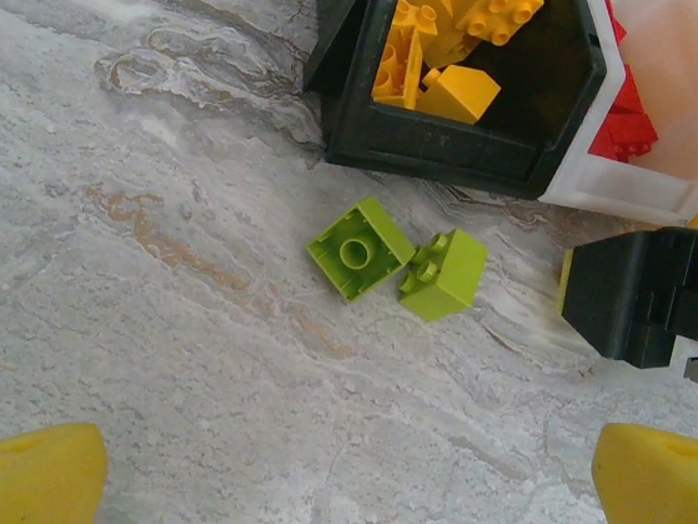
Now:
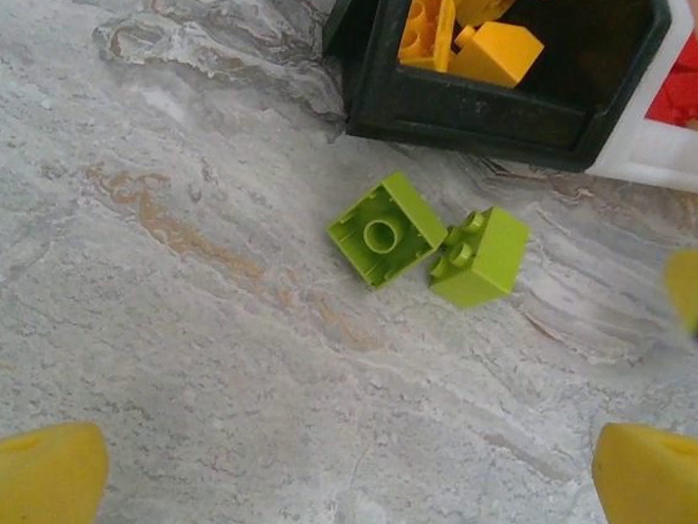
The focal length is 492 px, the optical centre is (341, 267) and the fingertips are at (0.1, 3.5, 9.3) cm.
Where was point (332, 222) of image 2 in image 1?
[311, 240]
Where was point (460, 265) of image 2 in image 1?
[426, 281]
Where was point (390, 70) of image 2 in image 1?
[365, 106]
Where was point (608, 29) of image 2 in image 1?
[555, 75]
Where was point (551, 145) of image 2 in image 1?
[507, 175]
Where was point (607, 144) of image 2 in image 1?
[556, 175]
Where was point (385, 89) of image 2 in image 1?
[360, 122]
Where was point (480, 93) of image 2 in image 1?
[444, 128]
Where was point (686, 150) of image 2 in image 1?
[626, 182]
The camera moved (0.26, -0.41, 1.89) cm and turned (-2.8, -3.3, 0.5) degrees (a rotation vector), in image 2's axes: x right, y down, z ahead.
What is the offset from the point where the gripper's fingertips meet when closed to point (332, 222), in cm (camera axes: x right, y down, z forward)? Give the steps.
Match in image 1: (311, 240)
Lens distortion: small
Without the rotation = (311, 240) rotated by (2.8, 3.3, -0.5) degrees = (339, 216)
Disparity in x = 339 - 332 = 7 px, too small to triangulate
Depth by eye ≈ 20.1 cm
Right of the camera = (x - centre x) · depth / focal length = (332 - 341) · 20.1 / 492 = -0.4 cm
Down from the camera = (y - centre y) · depth / focal length = (222 - 267) · 20.1 / 492 = -1.8 cm
Offset = (right, down, depth) - fingertips = (-0.4, -1.8, 20.1) - (0.1, 3.5, 9.3) = (-0.5, -5.3, 10.8) cm
Would closing now pinch that exact spot? no
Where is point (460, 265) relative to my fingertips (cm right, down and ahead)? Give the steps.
Match in image 1: (426, 281)
Lens distortion: small
Without the rotation = (426, 281) rotated by (2.8, 3.3, -0.5) degrees = (456, 256)
Disparity in y = 256 - 265 = -9 px, too small to triangulate
Depth by eye ≈ 19.0 cm
Right of the camera = (x - centre x) · depth / focal length = (460 - 341) · 19.0 / 492 = 4.6 cm
Down from the camera = (y - centre y) · depth / focal length = (265 - 267) · 19.0 / 492 = -0.1 cm
Offset = (right, down, depth) - fingertips = (4.6, -0.1, 19.0) - (0.1, 3.5, 9.3) = (4.5, -3.6, 9.7) cm
Would closing now pinch that exact spot? no
